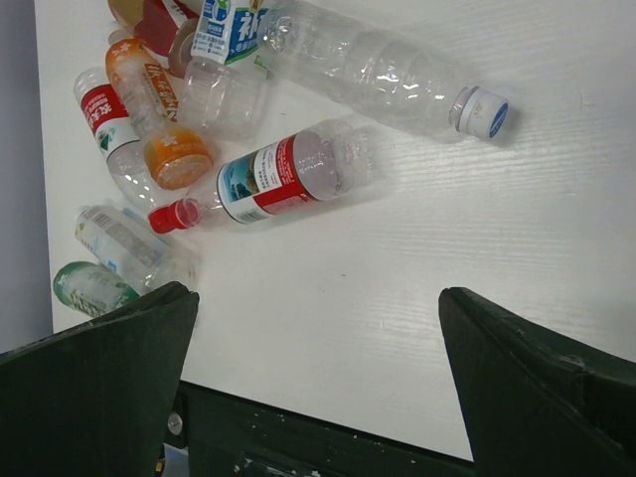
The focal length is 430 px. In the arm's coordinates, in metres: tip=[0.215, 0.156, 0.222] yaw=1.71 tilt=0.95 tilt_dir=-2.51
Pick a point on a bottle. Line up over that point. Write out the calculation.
Bottle: pixel (353, 62)
Spot straight below the gripper: (474, 244)
Error right in the picture: about -0.100 m
Error up in the picture: about 0.150 m
Picture right, in the arm's axes = (cos(yaw), sin(yaw)) = (cos(1.71), sin(1.71)) = (-0.139, 0.990)
Picture up, in the arm's axes = (-sin(yaw), cos(yaw)) = (-0.990, -0.139)
Move = error right * picture right + error up * picture up = -0.100 * (-0.139, 0.990) + 0.150 * (-0.990, -0.139) = (-0.135, -0.120) m
Target = tip + move = (0.215, 0.156) + (-0.135, -0.120) = (0.080, 0.036) m
Distance to move = sqrt((-0.135)^2 + (-0.120)^2) = 0.181 m
Lined up already (within 0.02 m)? 0.181 >= 0.02, so no
